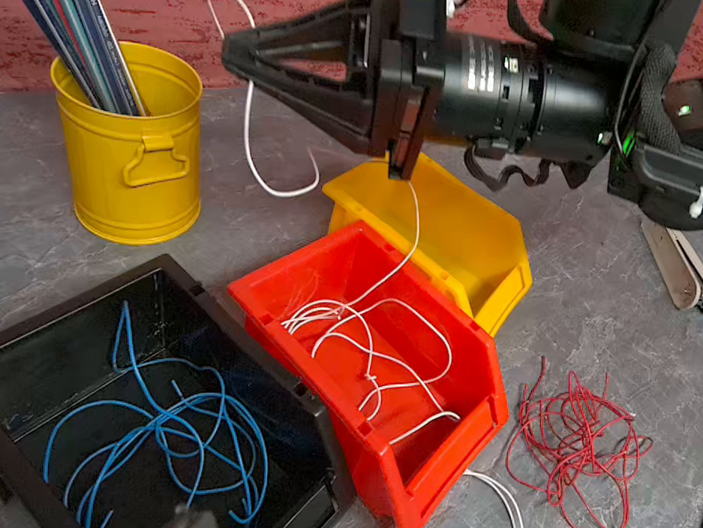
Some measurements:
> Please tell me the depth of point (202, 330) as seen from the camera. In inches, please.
13.4 inches
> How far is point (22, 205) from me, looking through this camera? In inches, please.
18.1 inches
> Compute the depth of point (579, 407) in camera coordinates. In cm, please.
42.6 centimeters
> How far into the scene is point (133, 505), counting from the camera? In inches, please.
12.8 inches
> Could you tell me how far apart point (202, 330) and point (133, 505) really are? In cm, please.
9.6 centimeters
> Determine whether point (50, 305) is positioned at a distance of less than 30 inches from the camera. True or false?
true
